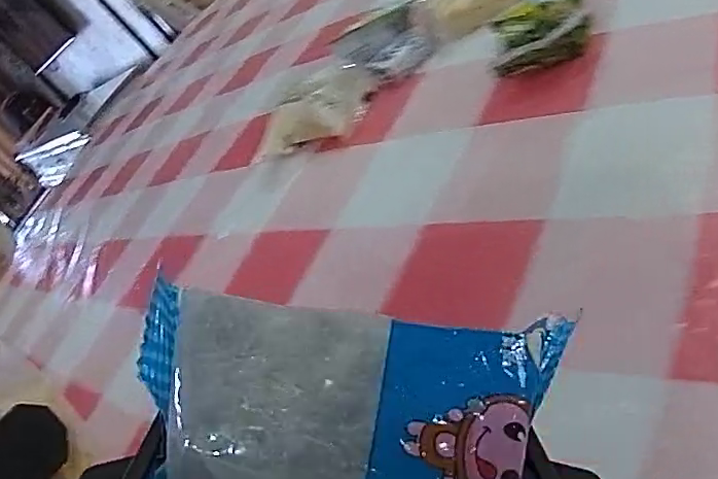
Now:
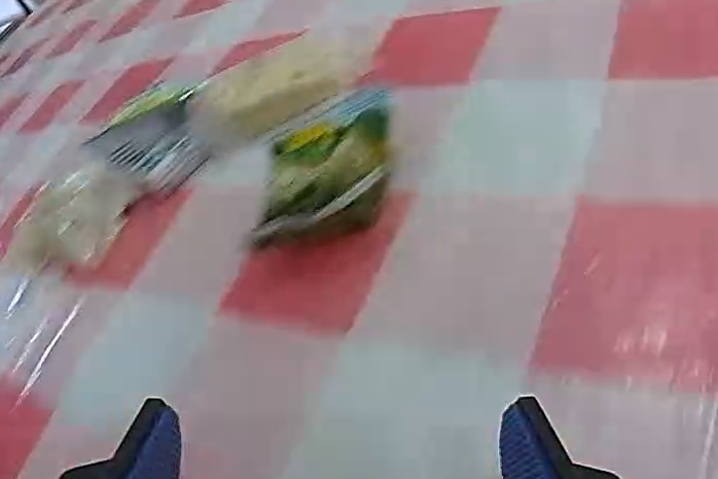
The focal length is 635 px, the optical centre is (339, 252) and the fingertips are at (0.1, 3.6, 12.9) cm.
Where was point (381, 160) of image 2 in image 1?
[582, 9]
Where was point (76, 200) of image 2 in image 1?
[324, 88]
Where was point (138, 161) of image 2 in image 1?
[374, 57]
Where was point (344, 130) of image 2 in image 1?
[546, 2]
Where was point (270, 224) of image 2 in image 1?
[512, 51]
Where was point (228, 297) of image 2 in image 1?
[483, 114]
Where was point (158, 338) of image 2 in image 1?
[424, 157]
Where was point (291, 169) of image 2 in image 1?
[516, 25]
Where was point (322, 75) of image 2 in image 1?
out of view
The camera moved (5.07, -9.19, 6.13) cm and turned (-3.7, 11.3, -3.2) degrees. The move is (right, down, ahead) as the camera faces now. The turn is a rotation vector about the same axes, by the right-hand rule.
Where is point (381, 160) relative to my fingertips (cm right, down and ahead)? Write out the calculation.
Same point in image 1: (582, 9)
Lens distortion: too large to triangulate
Estimated depth ≈ 20.7 cm
Right of the camera = (x − centre x) × depth ÷ focal length = (381 − 339) × 20.7 ÷ 635 = 1.4 cm
Down from the camera = (y − centre y) × depth ÷ focal length = (160 − 252) × 20.7 ÷ 635 = -3.0 cm
Offset = (right, down, depth) − fingertips = (1.4, -3.0, 20.7) − (0.1, 3.6, 12.9) = (1.3, -6.6, 7.8) cm
Is that point where the fingertips would close? no
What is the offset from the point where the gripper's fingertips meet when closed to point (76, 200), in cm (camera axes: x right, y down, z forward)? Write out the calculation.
Same point in image 1: (324, 88)
Lens distortion: large, but it mostly cancels out here
With the camera's turn undone = (324, 88) rotated by (3.7, -11.3, 3.2) degrees = (206, 35)
Parallax in y = 35 − 200 = -165 px
Pixels from centre = 35 − 252 = -217 px
Depth = (focal length × move down − pixels from centre × move ahead) ÷ parallax = (635 × (-9.19) − (-217) × 6.13) ÷ (-165) = (-5835.65 − (-1330.21)) ÷ (-165) = -4505.44 ÷ (-165) = 27.3 cm
Right of the camera ≈ -12.1 cm
Down from the camera ≈ -2.4 cm
Offset = (right, down, depth) − fingertips = (-12.1, -2.4, 27.3) − (0.1, 3.6, 12.9) = (-12.2, -6.0, 14.4) cm
Is that point where the fingertips would close? no
